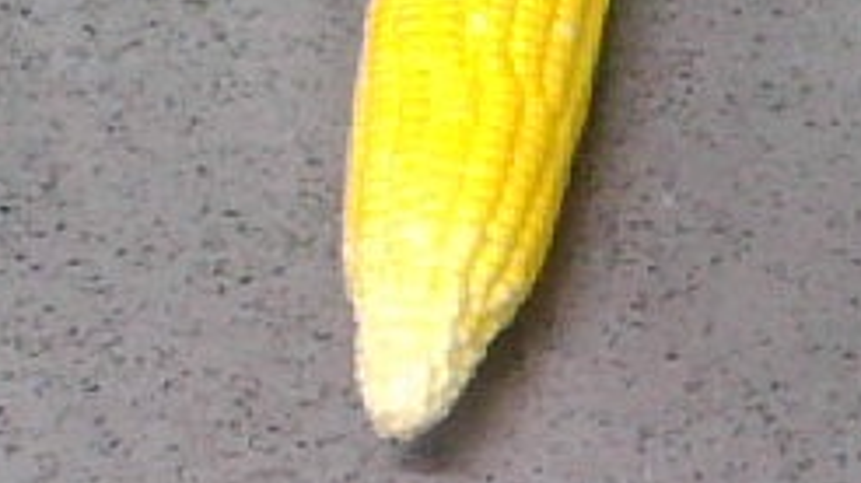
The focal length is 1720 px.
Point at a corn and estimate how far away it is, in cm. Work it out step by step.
Location: (484, 26)
Endpoints: (361, 63), (584, 106)
Apparent size = √((584 - 361)² + (106 - 63)²) = 227 px
Physical size ≈ 4.6 cm
Depth = focal length · physical size / apparent size = 1720 · 4.6 / 227 = 34.9 cm
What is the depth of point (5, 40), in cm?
40.5
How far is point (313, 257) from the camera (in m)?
0.36
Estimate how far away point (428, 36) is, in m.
0.34
